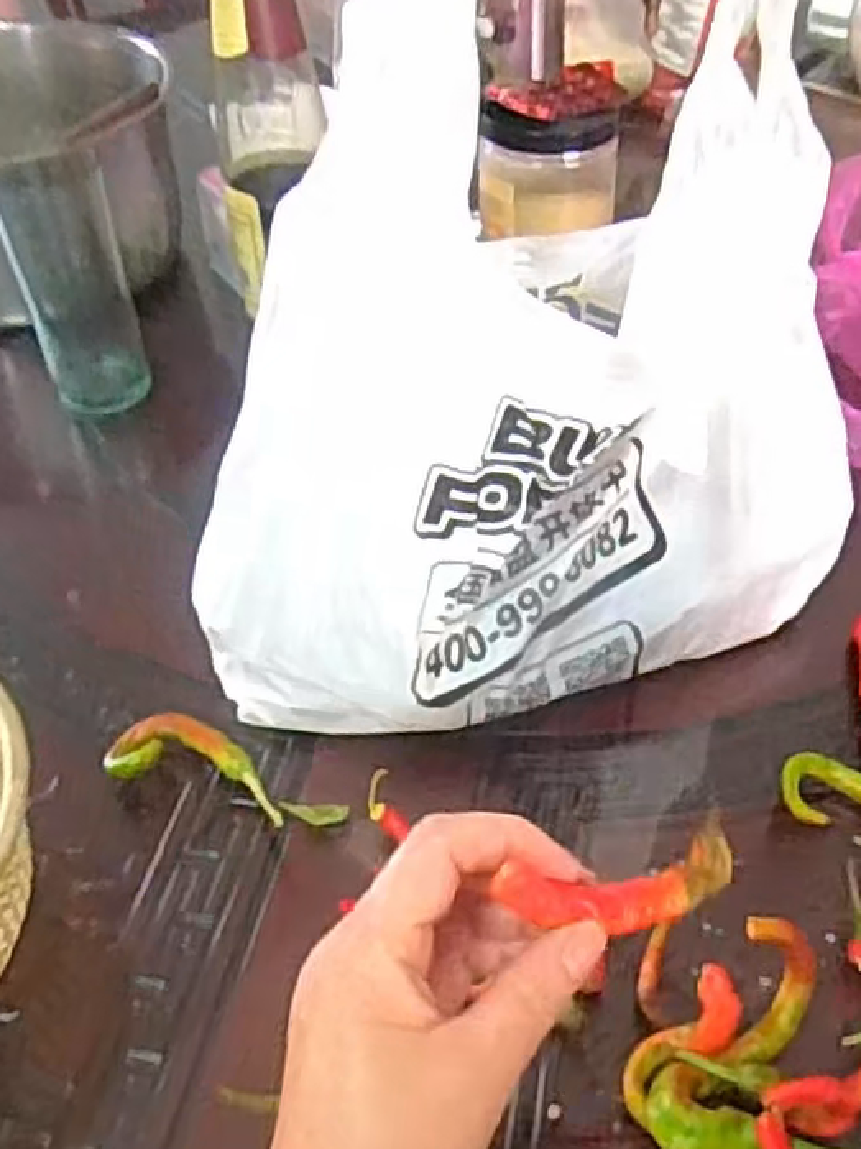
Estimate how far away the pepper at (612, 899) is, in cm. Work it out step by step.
Opposite edges: (494, 903), (732, 856)
Physical span ≈ 6.7 cm
Apparent span = √((732 − 494)² + (903 − 856)²) = 243 px
Focal length ≈ 1100 px
Depth = focal length × physical span ÷ apparent span = 1100 × 6.7 ÷ 243 = 30.3 cm
